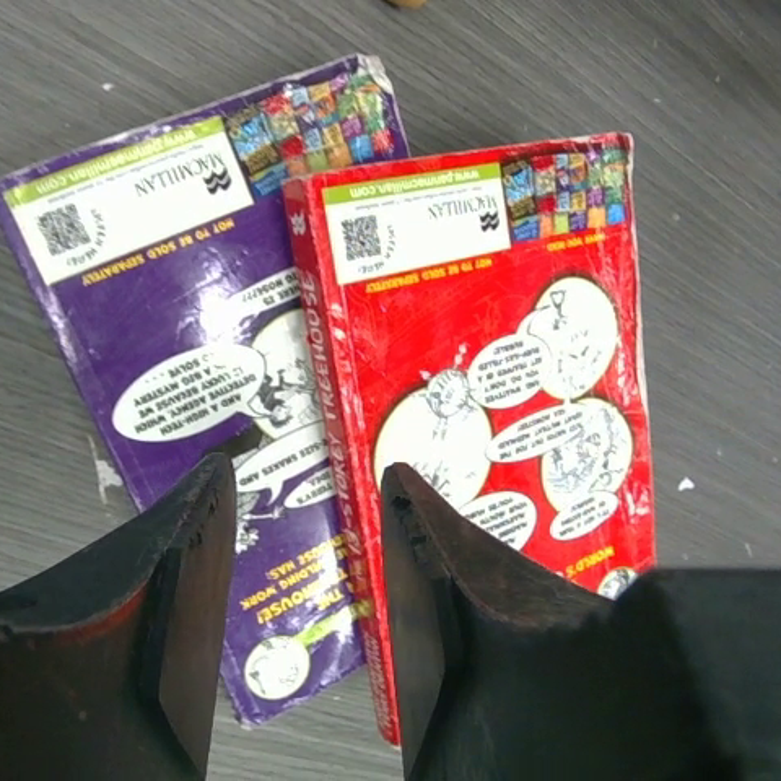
**Question:** How far is the red book at x=466, y=248 laterally from where the fingertips are? Roughly is fine.
**Answer:** 5 centimeters right

**Question:** how far sideways is the purple book at x=140, y=220 from the tool tip
Roughly is fine.
**Answer:** 5 centimeters left

**Question:** What is the remaining forward travel for the fingers to reach the purple book at x=140, y=220? Roughly is fine.
**Answer:** 9 centimeters

